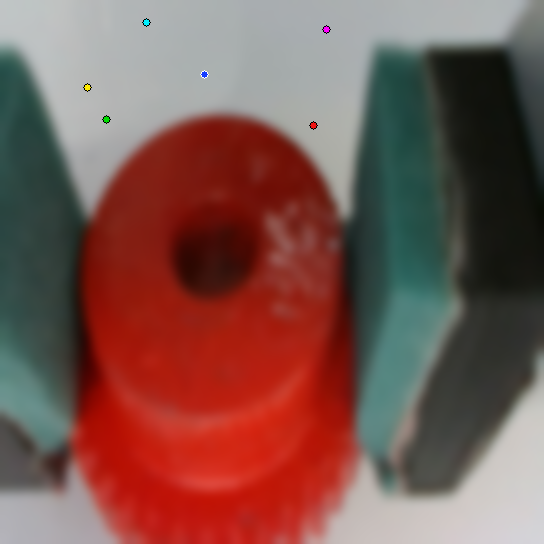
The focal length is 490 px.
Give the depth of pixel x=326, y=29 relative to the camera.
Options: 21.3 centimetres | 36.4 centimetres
36.4 centimetres
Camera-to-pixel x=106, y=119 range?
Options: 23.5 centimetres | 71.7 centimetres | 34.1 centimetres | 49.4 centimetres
34.1 centimetres
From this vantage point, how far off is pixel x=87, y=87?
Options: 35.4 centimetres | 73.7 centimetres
35.4 centimetres
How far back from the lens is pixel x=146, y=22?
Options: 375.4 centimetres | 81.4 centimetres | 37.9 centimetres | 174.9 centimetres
37.9 centimetres
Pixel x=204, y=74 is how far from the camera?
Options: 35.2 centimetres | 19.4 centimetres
35.2 centimetres
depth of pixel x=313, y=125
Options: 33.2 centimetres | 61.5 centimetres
33.2 centimetres
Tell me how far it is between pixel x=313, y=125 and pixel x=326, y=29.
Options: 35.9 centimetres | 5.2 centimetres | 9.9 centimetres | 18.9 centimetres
9.9 centimetres
